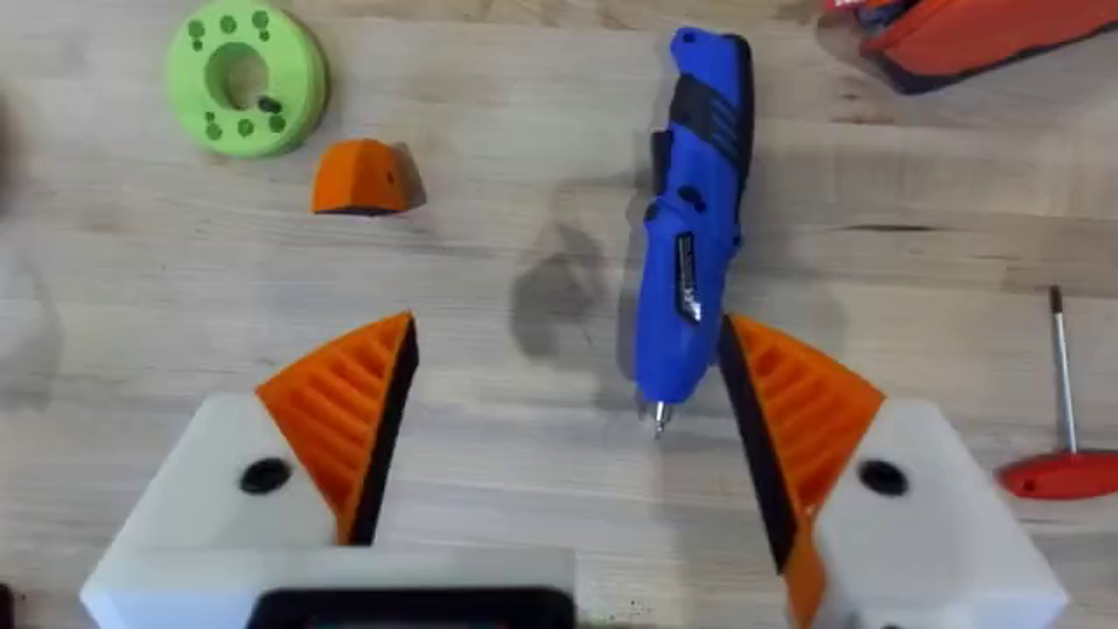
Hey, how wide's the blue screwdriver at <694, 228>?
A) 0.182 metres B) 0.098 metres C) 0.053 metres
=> C
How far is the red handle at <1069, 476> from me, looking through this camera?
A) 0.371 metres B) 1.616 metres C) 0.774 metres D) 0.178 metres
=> A
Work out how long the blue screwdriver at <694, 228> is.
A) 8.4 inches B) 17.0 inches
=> A
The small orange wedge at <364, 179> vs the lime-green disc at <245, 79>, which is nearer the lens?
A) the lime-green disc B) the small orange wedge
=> B
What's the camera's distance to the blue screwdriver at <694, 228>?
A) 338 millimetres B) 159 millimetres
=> A
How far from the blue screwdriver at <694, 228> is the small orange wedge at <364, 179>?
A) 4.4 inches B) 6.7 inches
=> B
